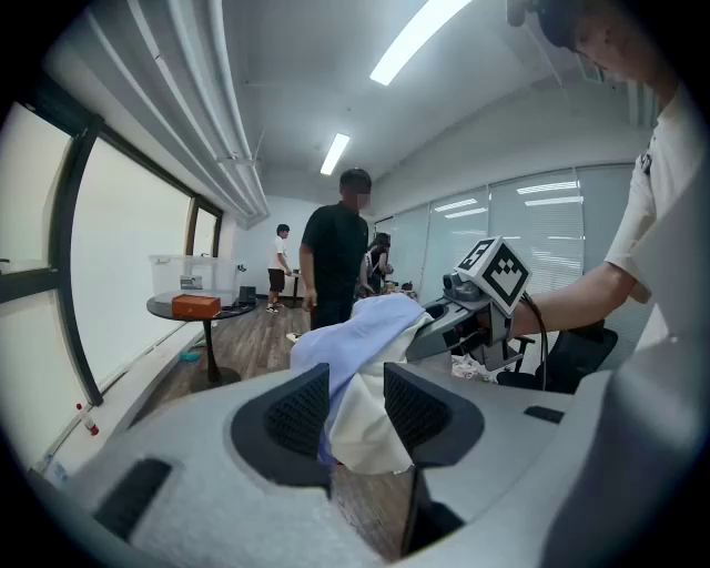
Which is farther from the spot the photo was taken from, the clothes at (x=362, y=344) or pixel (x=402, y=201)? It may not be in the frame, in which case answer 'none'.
Pixel (x=402, y=201)
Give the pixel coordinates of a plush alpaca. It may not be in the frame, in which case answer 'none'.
none
